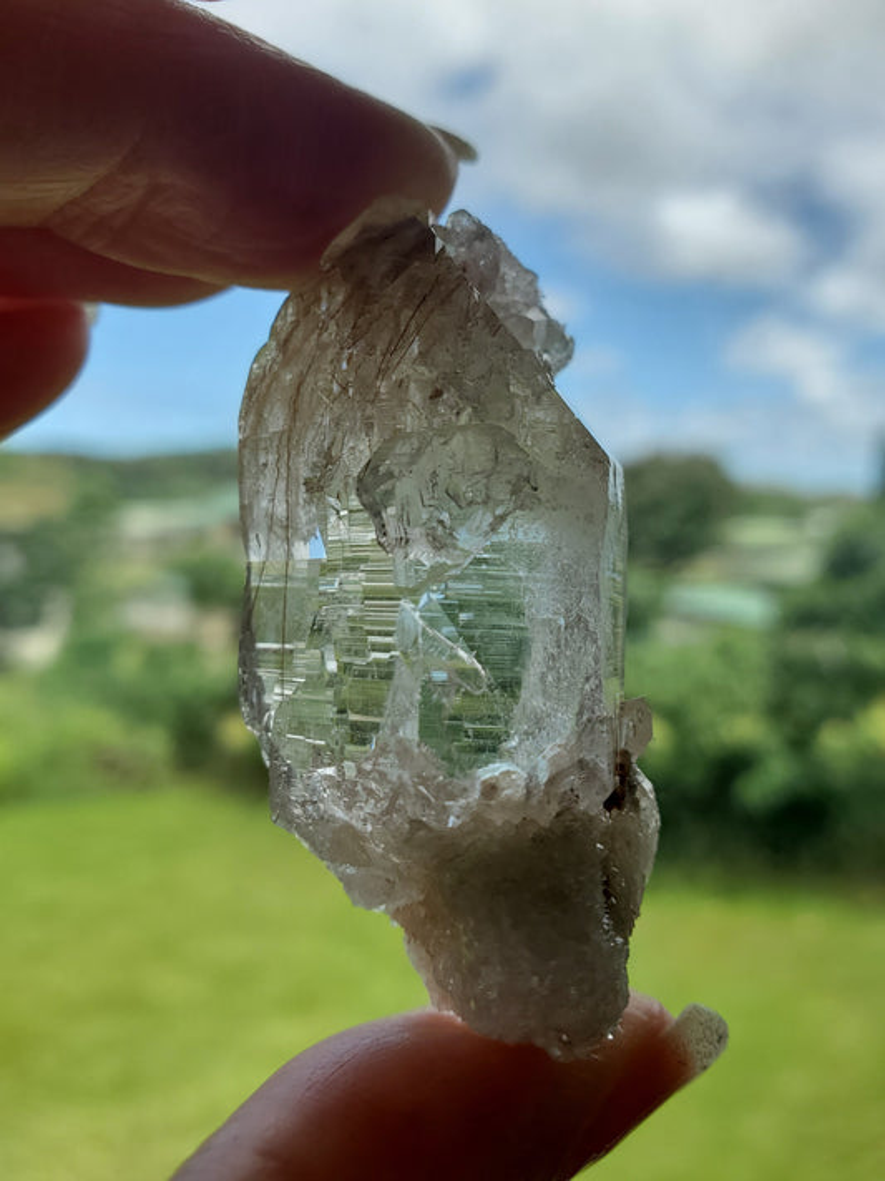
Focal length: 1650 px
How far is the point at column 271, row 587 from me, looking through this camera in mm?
125
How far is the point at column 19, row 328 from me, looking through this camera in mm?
149
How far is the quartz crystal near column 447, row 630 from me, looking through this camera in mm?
117
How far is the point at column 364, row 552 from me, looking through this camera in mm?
120
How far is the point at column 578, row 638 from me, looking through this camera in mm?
117
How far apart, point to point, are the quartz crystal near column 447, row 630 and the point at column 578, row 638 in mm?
9
